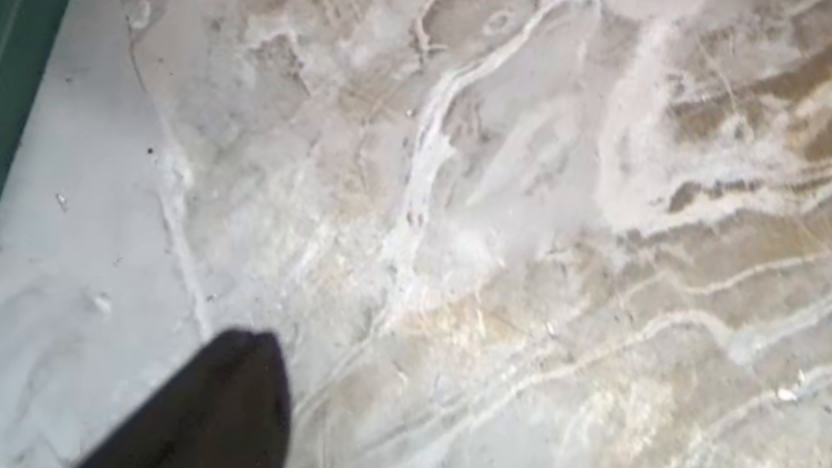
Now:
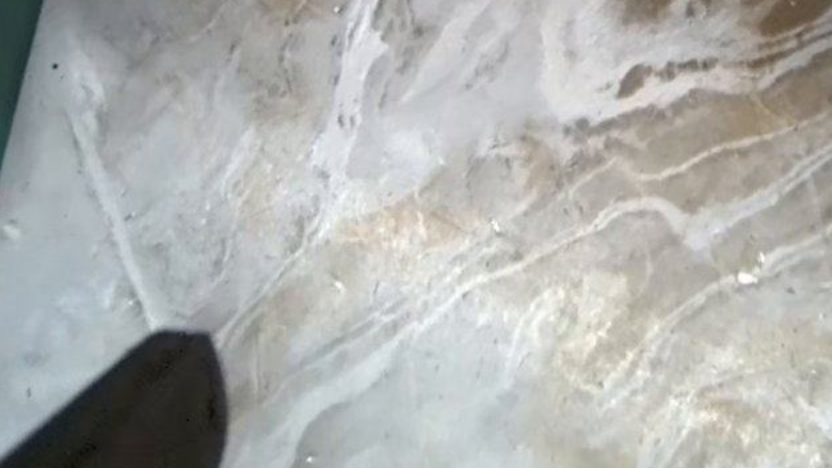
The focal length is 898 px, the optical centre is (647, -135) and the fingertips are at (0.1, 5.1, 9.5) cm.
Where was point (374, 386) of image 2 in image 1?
out of view
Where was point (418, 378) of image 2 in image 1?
out of view
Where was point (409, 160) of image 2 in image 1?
[472, 259]
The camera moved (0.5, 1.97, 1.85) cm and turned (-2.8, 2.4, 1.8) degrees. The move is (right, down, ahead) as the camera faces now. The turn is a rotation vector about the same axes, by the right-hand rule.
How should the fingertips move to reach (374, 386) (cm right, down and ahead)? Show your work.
Match in image 1: out of view, so can't triangulate
Depth by eye ≈ 22.0 cm
Right of the camera ≈ -6.7 cm
Down from the camera ≈ 11.9 cm
From the fingertips = (right, down, depth) − fingertips = (-6.7, 11.9, 22.0) − (0.1, 5.1, 9.5) = (-6.8, 6.8, 12.5) cm
Would closing now pinch that exact spot? no
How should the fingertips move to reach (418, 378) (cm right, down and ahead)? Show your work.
Match in image 1: out of view, so can't triangulate
Depth by eye ≈ 21.8 cm
Right of the camera ≈ -5.6 cm
Down from the camera ≈ 11.6 cm
From the fingertips = (right, down, depth) − fingertips = (-5.6, 11.6, 21.8) − (0.1, 5.1, 9.5) = (-5.7, 6.5, 12.3) cm
Would closing now pinch that exact spot? no
